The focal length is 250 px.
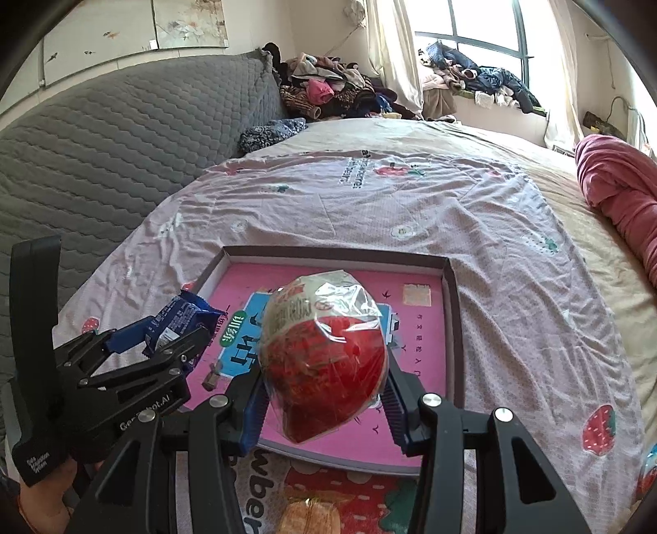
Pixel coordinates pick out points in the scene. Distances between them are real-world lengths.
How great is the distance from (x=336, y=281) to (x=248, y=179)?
58.9cm

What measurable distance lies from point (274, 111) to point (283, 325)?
1549 mm

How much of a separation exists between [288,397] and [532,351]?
10.07 inches

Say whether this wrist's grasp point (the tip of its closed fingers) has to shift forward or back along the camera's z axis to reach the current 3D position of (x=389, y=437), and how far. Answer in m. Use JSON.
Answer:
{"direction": "forward", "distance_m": 0.043}

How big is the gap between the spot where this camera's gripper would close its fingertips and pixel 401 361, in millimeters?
118

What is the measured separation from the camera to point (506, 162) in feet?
1.773

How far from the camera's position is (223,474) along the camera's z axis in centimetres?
4.5

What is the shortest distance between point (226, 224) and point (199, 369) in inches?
11.39

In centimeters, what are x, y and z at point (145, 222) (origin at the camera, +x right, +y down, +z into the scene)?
(-46.2, -16.5, 50.8)

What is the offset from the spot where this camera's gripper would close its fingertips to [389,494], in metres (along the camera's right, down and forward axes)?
(0.047, 0.123, 0.012)

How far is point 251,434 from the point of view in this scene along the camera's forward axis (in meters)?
0.069

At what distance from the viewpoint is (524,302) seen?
9.22 inches

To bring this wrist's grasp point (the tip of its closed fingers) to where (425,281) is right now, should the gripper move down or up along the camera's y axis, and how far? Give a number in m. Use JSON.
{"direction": "up", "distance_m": 0.042}

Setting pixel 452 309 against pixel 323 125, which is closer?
pixel 452 309

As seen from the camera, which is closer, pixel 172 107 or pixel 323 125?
pixel 172 107

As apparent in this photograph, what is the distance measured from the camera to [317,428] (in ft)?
0.268

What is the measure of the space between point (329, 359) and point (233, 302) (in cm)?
25.5

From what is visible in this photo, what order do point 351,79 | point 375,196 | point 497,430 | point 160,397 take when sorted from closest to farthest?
1. point 497,430
2. point 160,397
3. point 375,196
4. point 351,79

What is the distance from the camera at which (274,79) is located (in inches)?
45.31

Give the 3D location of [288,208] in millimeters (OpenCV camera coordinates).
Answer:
(-69, -139, 432)

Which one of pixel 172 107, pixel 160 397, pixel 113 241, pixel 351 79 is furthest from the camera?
pixel 351 79

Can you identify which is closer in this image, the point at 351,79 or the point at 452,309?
the point at 452,309

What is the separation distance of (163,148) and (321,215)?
0.692 metres

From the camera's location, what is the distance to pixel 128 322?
0.993ft

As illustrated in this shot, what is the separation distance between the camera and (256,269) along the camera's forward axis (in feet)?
1.104

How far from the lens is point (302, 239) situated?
34.9 centimetres

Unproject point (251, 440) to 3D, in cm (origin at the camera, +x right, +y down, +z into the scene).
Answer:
(-2.4, 4.9, 6.8)
